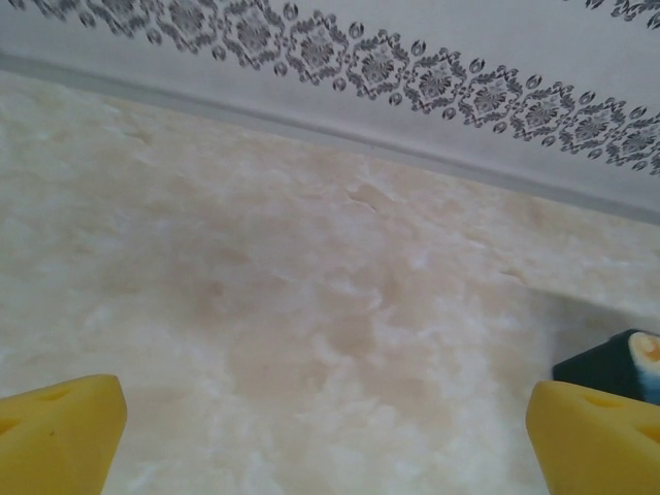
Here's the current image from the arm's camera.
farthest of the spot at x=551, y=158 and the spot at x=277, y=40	The spot at x=551, y=158.
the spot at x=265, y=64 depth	15.5 inches.
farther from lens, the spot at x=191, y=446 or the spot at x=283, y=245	The spot at x=283, y=245.
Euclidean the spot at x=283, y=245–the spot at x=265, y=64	7.4 inches.
